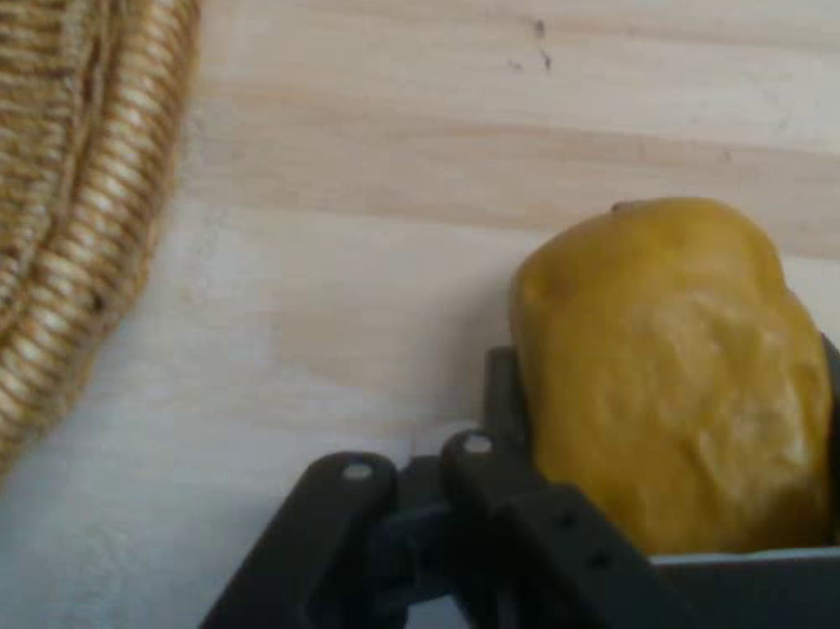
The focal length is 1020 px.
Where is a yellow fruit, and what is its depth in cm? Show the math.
Location: (675, 363)
Edges: (527, 389), (826, 365)
Size in pixels = √((826 − 527)² + (389 − 365)²) = 300 px
Real size ≈ 4.4 cm
Distance from the camera = focal length × real size ÷ size in pixels = 1020 × 4.4 ÷ 300 = 15.0 cm
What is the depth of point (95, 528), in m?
0.22
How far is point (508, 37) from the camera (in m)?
0.23
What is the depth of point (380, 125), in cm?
23.0
